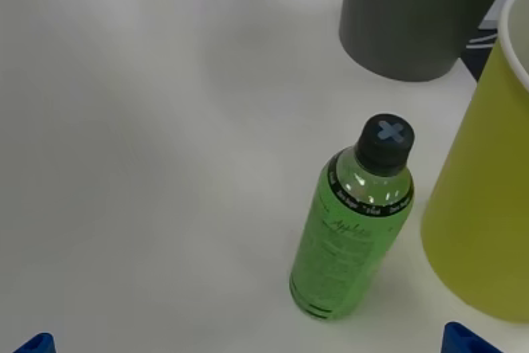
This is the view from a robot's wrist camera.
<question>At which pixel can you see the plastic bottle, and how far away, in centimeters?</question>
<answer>(352, 227), 33.3 cm</answer>
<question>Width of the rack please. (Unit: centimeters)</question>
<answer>rack not visible</answer>
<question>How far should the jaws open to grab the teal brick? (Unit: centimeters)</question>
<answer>not in the image</answer>
